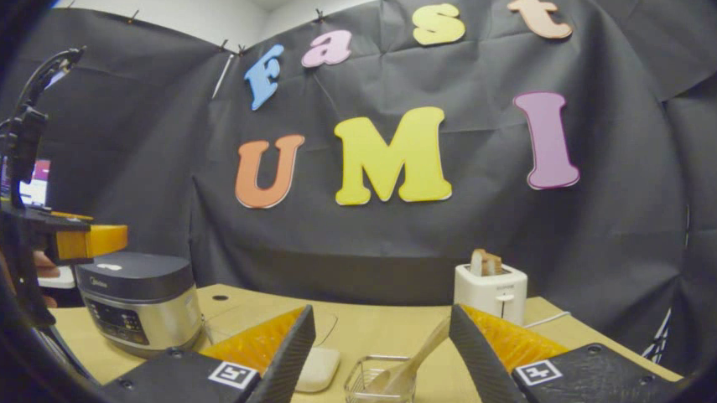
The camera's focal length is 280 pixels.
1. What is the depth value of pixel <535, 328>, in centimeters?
46.8 cm.
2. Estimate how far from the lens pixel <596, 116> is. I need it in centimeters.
50.8 cm.
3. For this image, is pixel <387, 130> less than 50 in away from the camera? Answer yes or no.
Yes.
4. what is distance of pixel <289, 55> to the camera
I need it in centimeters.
109.2 cm.
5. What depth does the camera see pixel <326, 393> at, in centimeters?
31.0 cm.
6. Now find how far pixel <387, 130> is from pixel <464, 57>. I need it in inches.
14.8 in.
